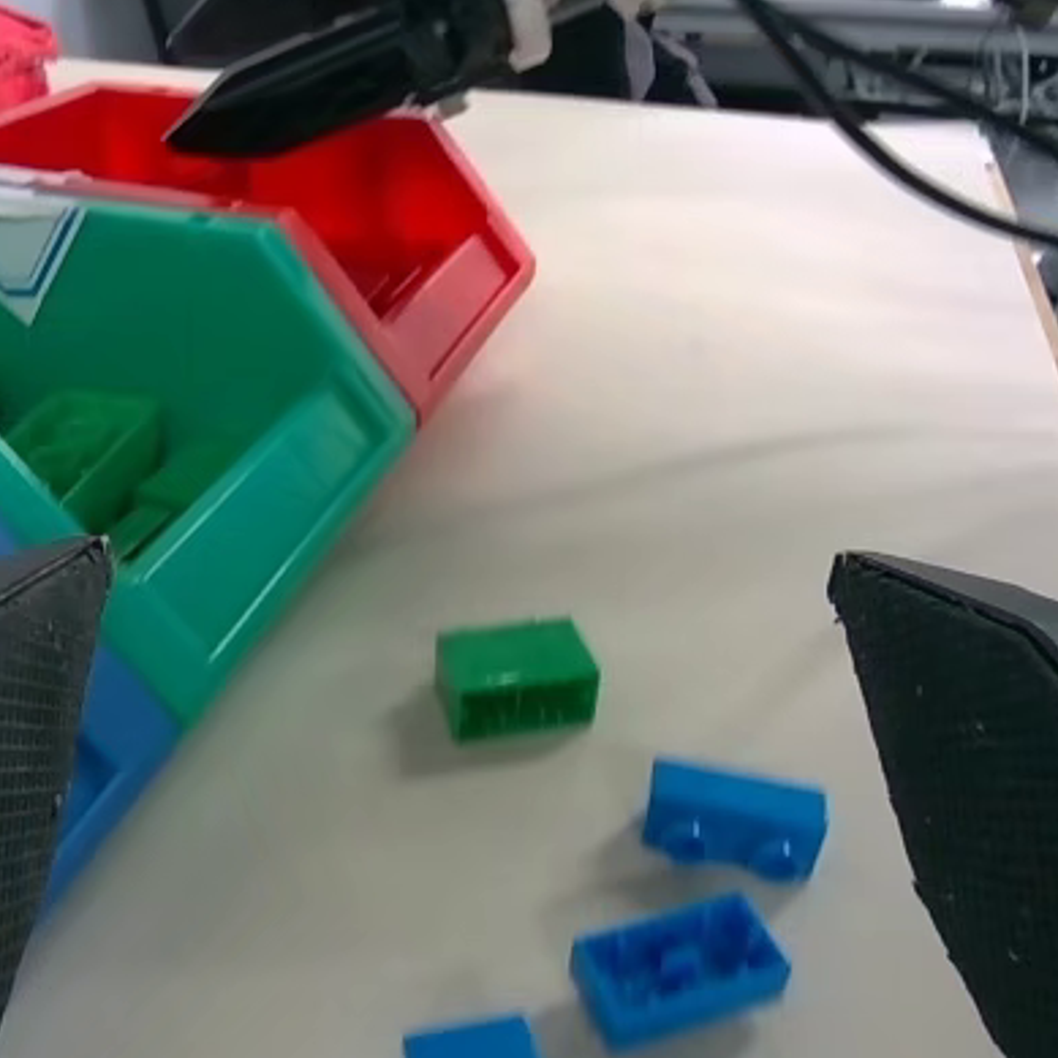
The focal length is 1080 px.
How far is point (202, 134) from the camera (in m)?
0.297
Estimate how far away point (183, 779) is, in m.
0.226
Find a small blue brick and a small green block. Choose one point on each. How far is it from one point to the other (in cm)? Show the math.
Small blue brick: pixel (711, 817), depth ≈ 20.5 cm
Small green block: pixel (512, 681), depth ≈ 23.2 cm
Gap in the image plane ≈ 4.1 cm
Depth gap = 23.2 - 20.5 = 2.7 cm
Total distance = √(gap in the image plane² + depth gap²) = √(4.1² + 2.7²) = 4.9 cm
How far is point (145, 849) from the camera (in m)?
0.211
